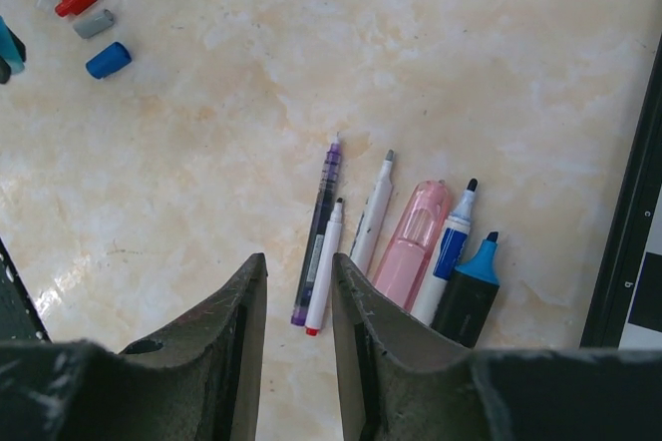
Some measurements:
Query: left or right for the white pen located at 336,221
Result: right
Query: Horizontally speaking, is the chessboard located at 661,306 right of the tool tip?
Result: yes
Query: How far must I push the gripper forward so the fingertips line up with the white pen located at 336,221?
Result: 83 mm
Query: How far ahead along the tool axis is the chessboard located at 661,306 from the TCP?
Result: 12 mm
